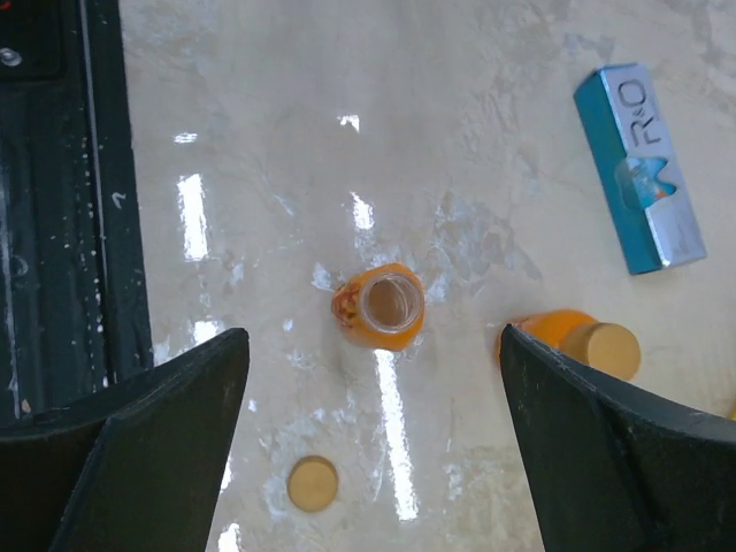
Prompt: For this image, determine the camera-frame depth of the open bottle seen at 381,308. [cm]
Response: around 27.9 cm

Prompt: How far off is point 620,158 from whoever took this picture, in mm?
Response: around 401 mm

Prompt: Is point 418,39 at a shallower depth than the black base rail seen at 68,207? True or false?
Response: false

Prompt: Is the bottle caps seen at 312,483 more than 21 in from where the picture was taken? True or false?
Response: false

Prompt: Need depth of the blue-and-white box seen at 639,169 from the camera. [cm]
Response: around 39.5 cm

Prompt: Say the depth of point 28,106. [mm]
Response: around 361 mm

